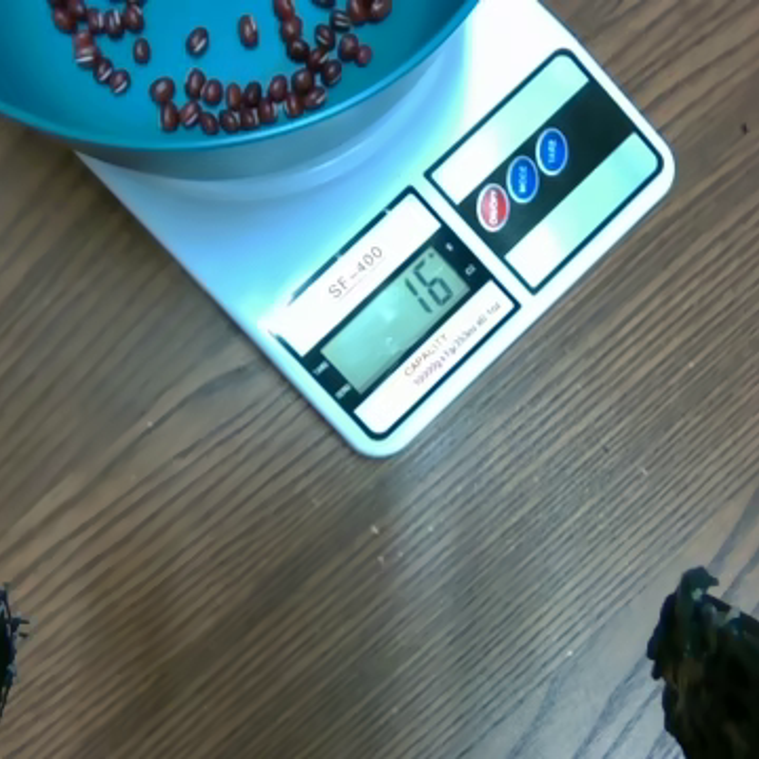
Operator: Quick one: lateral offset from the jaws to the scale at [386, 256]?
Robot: From here, 1.4 centimeters right.
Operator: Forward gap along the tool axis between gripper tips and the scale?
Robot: 15.2 centimeters forward.
